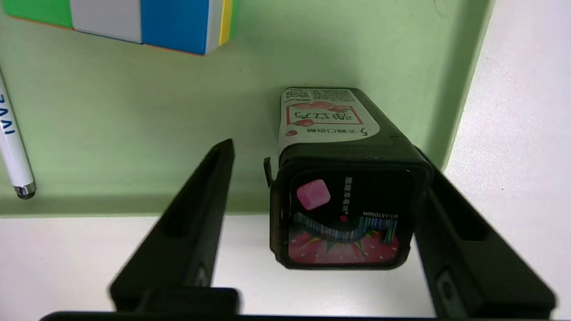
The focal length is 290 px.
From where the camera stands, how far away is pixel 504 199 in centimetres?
18.3

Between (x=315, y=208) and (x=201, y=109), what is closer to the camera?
(x=315, y=208)

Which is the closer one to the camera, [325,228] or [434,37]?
[325,228]

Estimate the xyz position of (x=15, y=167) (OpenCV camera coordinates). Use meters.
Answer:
(-0.150, 0.002, 0.159)

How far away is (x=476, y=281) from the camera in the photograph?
0.07 metres

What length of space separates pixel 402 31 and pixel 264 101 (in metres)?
0.08

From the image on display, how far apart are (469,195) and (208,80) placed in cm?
17.1

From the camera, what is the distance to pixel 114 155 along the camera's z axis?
0.538 ft

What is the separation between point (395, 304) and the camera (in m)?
0.23

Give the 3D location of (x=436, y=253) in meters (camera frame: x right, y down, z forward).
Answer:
(0.047, 0.028, 0.092)

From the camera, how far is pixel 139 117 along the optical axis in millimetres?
154

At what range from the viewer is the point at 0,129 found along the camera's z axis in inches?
5.84

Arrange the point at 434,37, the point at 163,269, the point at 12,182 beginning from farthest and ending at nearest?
1. the point at 12,182
2. the point at 434,37
3. the point at 163,269

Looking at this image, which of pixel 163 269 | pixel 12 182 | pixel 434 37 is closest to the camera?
pixel 163 269

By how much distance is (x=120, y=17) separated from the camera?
0.08m

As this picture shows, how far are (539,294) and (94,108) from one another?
0.625 ft

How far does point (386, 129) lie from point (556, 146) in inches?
5.42

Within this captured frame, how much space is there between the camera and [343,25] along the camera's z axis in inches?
5.39

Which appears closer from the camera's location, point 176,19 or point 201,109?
point 176,19

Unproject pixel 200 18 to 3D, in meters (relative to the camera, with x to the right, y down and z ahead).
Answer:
(-0.024, -0.040, 0.080)

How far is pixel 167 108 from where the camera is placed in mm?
153

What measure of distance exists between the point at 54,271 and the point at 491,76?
0.30m

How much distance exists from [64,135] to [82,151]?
12 millimetres
